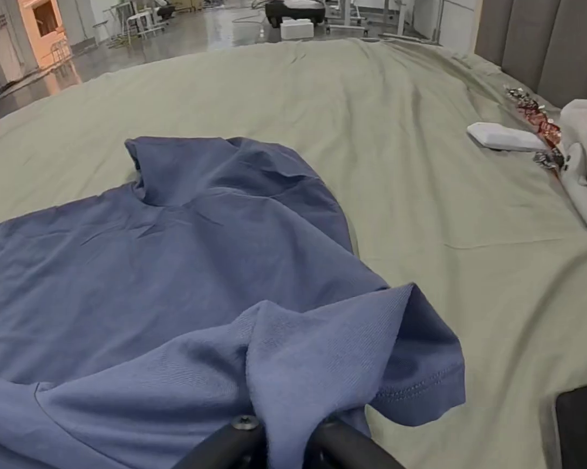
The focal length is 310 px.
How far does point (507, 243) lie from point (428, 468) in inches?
8.19

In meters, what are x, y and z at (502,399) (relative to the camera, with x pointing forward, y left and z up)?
(0.152, -0.140, -0.105)

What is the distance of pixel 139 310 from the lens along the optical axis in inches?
8.18

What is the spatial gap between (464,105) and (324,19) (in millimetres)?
3508

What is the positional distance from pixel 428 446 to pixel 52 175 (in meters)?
0.539

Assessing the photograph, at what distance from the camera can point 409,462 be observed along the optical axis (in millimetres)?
134

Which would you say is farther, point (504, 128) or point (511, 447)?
point (504, 128)

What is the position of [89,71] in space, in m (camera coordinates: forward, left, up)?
(3.212, 2.715, 2.290)

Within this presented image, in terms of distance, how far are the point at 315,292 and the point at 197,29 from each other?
501.2cm

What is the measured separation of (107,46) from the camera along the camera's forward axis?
13.968ft

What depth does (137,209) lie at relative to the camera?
11.14 inches

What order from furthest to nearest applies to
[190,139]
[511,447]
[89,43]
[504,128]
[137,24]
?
[89,43] → [137,24] → [504,128] → [190,139] → [511,447]

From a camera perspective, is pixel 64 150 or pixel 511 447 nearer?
pixel 511 447

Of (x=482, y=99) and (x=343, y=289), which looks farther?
(x=482, y=99)

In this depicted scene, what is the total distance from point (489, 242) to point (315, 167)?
0.186m

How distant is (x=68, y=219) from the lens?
0.285m

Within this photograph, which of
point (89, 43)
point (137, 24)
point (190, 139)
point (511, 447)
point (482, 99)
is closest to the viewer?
point (511, 447)

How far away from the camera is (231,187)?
27.0 centimetres

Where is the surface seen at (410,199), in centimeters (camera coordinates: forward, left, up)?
(28.0, -11.2, 3.5)

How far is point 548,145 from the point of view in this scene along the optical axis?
36.4 centimetres

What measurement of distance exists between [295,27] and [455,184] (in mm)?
3101

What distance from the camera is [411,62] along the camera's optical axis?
58.8 centimetres

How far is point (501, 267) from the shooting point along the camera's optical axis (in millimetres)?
224
